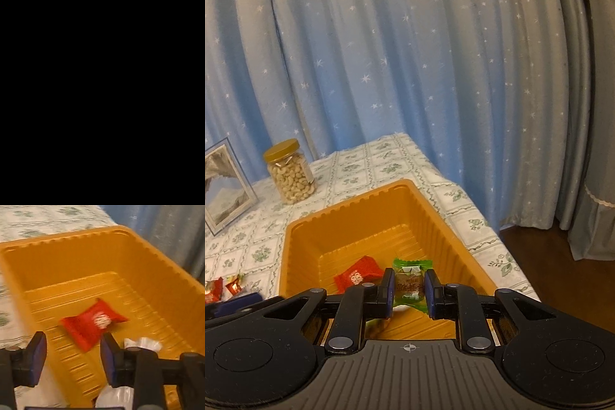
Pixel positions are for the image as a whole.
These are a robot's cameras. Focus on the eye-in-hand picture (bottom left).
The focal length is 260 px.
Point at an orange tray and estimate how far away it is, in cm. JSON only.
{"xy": [195, 291], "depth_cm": 29.1}
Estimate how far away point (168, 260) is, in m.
0.329
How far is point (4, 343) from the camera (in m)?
0.264
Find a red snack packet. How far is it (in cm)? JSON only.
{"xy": [93, 321], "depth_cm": 28.0}
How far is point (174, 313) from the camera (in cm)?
31.5
